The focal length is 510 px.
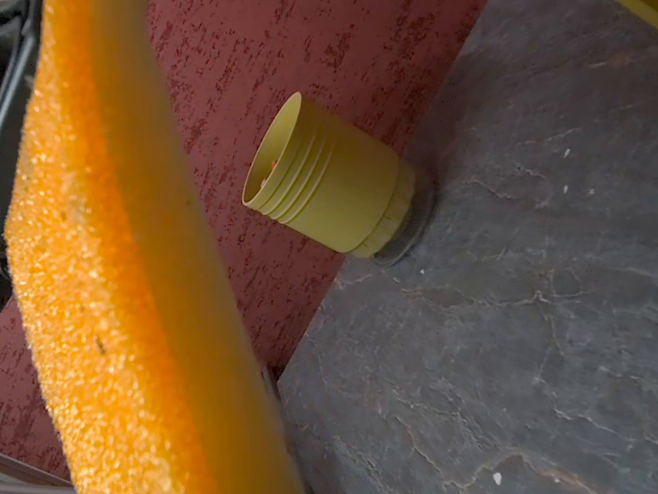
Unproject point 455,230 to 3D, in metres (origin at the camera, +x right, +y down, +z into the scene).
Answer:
(0.101, -0.014, 0.476)

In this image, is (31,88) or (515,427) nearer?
(31,88)

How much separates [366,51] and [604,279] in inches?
16.11

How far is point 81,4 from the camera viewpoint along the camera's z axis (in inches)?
3.20

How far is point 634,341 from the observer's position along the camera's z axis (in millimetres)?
304

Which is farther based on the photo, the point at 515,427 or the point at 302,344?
the point at 302,344

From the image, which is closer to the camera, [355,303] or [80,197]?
[80,197]

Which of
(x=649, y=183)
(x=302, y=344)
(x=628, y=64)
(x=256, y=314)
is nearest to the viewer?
(x=649, y=183)

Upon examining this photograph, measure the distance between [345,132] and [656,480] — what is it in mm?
319

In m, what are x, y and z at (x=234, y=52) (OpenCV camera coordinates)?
(-0.117, -0.219, 0.600)

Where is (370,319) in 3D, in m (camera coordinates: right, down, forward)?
(0.035, 0.067, 0.532)

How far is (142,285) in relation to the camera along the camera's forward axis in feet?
0.253

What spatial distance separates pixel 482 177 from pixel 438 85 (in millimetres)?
254

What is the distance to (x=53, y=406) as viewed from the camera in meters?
0.119

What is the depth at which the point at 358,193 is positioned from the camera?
48.2 cm

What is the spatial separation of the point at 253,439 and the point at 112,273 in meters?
0.034

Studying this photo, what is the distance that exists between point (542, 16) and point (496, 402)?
0.324 meters

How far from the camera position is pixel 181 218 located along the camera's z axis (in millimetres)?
84

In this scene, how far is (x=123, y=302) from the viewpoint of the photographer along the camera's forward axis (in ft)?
0.251

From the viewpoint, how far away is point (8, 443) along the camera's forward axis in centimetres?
63.7

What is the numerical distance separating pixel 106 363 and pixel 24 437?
0.720 meters

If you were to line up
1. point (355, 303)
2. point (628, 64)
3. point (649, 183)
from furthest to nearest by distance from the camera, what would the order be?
point (355, 303)
point (628, 64)
point (649, 183)

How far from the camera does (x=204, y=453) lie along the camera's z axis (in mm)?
75
